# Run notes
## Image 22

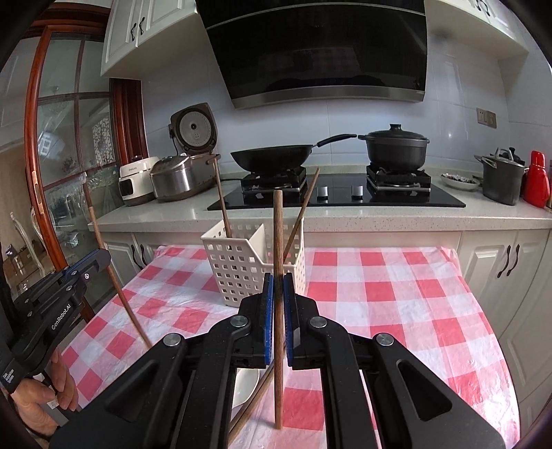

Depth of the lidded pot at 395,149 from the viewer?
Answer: 564 mm
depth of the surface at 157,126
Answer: 1117 mm
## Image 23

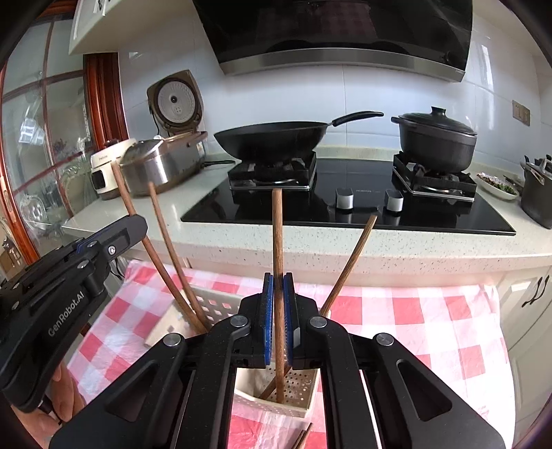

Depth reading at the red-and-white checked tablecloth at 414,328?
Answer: 262 mm
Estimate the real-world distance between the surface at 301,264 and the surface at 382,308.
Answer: 162 mm
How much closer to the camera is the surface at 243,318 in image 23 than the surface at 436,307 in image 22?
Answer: 203 mm
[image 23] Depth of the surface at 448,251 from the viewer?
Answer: 268 mm
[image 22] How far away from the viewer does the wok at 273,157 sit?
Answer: 664 mm
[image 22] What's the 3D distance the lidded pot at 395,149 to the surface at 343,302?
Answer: 505 mm
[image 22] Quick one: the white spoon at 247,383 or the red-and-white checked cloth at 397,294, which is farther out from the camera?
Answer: The red-and-white checked cloth
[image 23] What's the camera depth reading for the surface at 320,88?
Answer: 666 mm
